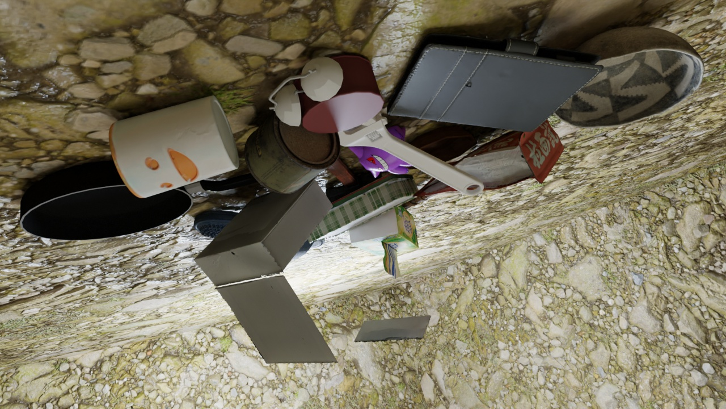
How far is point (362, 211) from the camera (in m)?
0.920
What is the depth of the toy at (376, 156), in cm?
77.1
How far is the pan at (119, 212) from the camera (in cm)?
69.1
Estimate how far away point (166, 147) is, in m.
0.500
